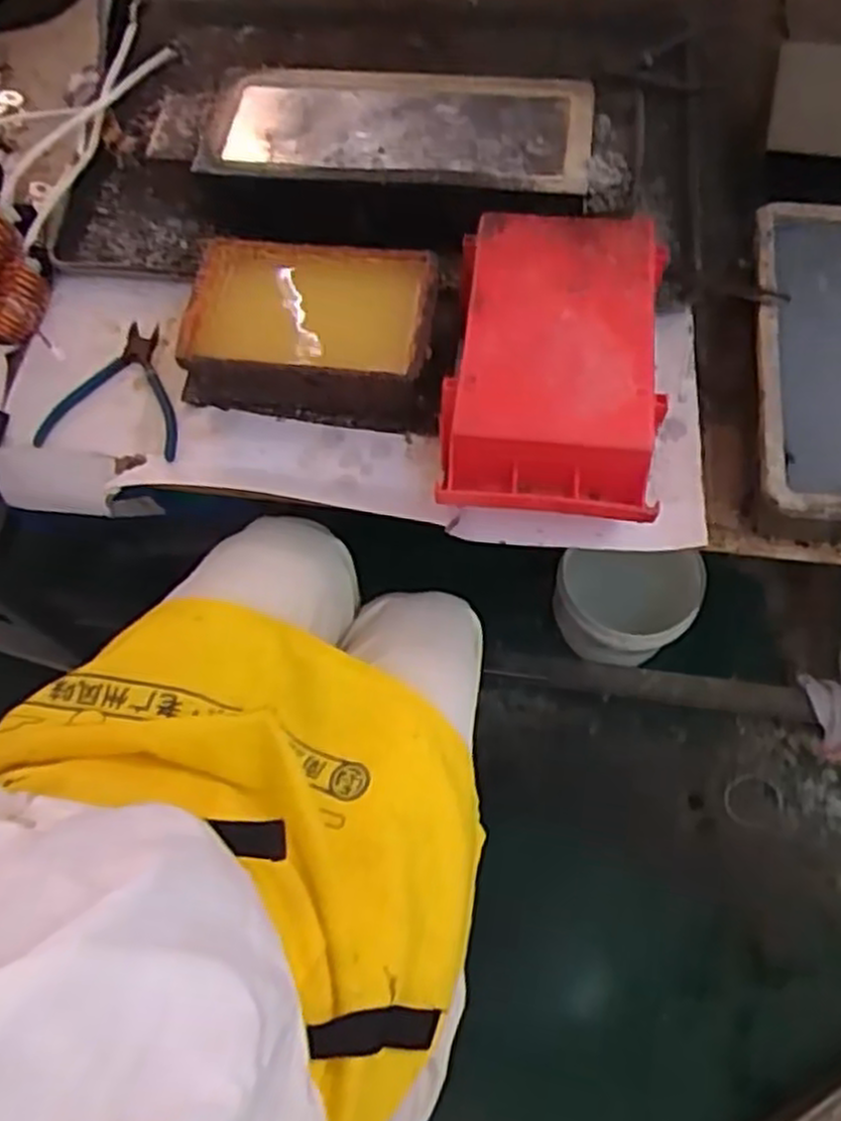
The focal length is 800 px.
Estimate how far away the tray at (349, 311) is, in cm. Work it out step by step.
Opposite edges: (185, 311), (457, 348)
True size across the view ≈ 23.9 cm
Apparent size = √((457 − 185)² + (348 − 311)²) = 275 px
Depth = focal length × true size ÷ apparent size = 800 × 23.9 ÷ 275 = 69.5 cm
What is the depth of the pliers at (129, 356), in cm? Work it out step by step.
Opposite edges: (34, 435), (177, 434)
True size across the view ≈ 12.8 cm
Apparent size = √((177 − 34)² + (435 − 434)²) = 143 px
Depth = focal length × true size ÷ apparent size = 800 × 12.8 ÷ 143 = 71.6 cm
